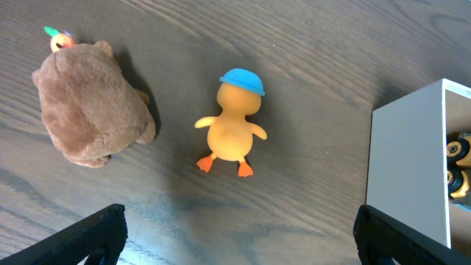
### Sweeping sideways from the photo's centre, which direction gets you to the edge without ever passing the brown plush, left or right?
right

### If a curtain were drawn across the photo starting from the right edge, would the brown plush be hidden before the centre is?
no

